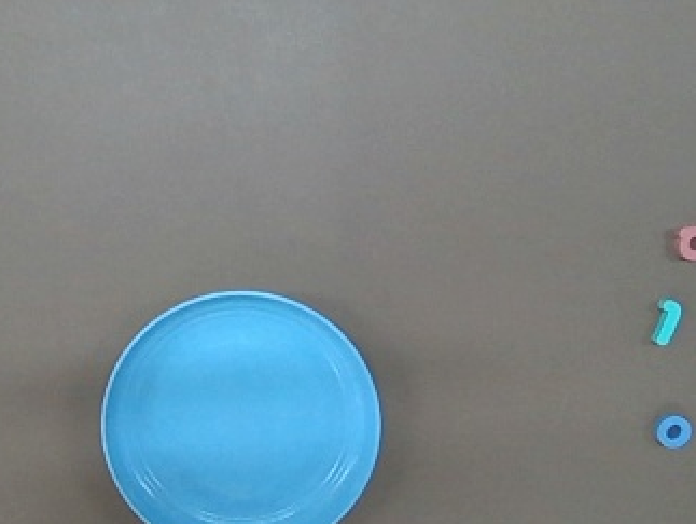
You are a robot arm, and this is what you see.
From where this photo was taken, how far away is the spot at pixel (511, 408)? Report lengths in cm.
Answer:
Along the camera's viewing axis, the spot at pixel (511, 408) is 63.2 centimeters out.
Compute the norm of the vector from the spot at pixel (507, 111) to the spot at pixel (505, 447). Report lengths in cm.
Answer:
Measured in 3D, the distance from the spot at pixel (507, 111) to the spot at pixel (505, 447) is 24.3 centimeters.
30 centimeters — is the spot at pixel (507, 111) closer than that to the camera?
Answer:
No
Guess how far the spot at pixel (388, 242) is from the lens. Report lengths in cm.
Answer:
The depth of the spot at pixel (388, 242) is 60.7 centimeters.
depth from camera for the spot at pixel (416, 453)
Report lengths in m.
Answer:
The distance from the camera to the spot at pixel (416, 453) is 0.626 meters.
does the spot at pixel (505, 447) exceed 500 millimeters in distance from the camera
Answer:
Yes
